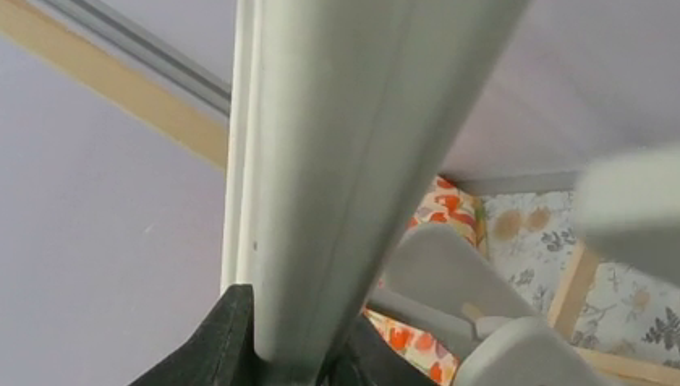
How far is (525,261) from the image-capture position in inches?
28.27

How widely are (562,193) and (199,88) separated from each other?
44.3cm

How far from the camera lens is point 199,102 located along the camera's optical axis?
2.841ft

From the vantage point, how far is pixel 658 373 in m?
0.538

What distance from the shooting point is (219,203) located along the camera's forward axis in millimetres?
900

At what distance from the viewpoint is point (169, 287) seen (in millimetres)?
858

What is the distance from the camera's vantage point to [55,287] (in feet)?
2.583

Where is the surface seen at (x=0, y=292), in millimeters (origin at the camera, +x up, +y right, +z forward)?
(-111, -380, 755)

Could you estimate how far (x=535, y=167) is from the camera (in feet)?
2.500

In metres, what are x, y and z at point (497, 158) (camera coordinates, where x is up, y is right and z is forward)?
(0.037, 0.170, 0.775)

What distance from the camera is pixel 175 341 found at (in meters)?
0.860

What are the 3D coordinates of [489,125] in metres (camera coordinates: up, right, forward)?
(0.067, 0.149, 0.719)

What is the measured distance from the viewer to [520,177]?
31.05 inches
